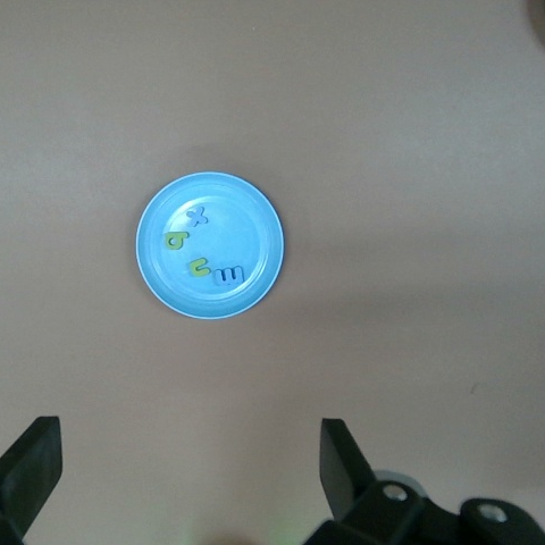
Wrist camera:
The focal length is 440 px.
Where along the depth axis is the blue plate at (246, 225), counting from the camera? Tell me briefly. Maybe 60.9 cm.
Planning a pinch grasp on the blue plate at (246, 225): how wide is it? Tell me briefly. Maybe 20.2 cm.
